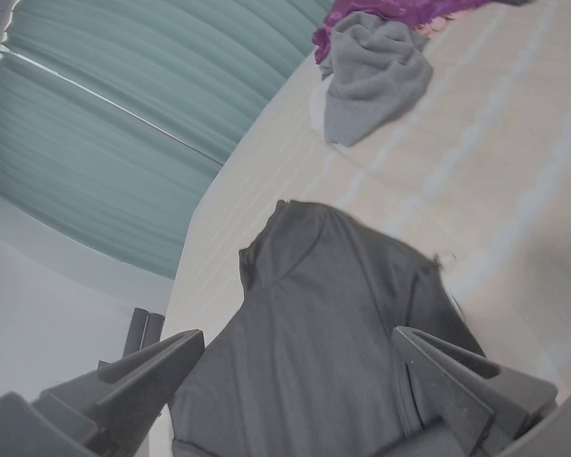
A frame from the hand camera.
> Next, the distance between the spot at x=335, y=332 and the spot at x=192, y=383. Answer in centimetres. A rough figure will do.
37cm.
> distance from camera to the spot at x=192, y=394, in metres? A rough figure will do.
0.33m.
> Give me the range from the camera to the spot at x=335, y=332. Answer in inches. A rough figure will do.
7in.
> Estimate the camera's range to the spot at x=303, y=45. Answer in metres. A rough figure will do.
1.11m.
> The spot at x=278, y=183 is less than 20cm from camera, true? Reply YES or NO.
NO.
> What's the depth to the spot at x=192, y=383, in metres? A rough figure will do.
0.35m.
